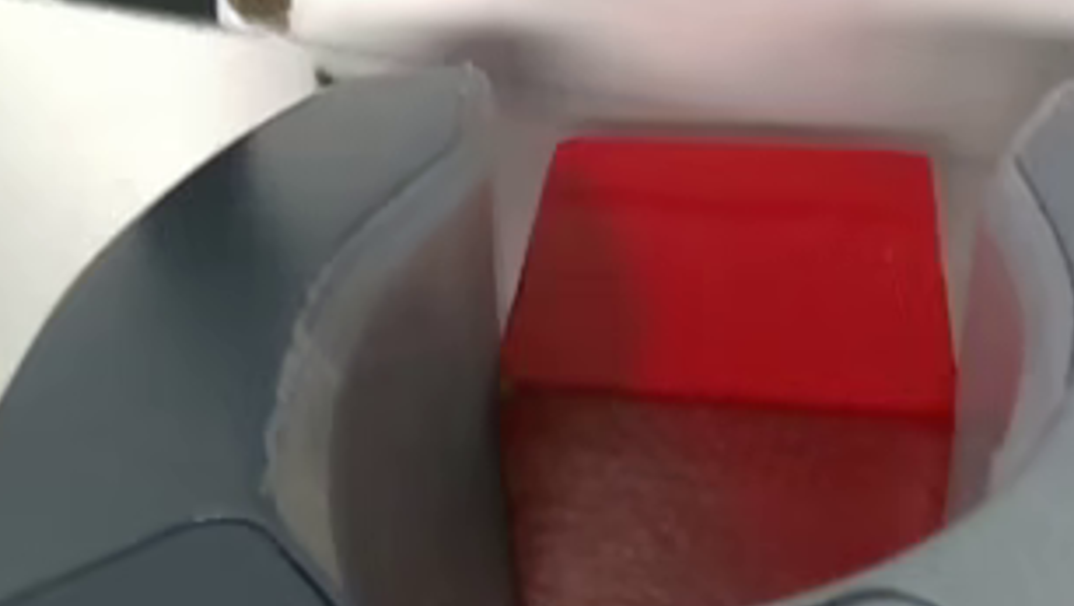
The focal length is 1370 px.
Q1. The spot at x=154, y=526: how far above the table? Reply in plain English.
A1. It's 3.5 inches up.

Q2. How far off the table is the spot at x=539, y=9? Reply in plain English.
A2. Its height is 0.0 inches.

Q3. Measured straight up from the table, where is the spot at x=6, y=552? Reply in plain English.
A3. Its height is 3.6 inches.

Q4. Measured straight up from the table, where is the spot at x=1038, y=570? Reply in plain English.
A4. It's 3.6 inches up.

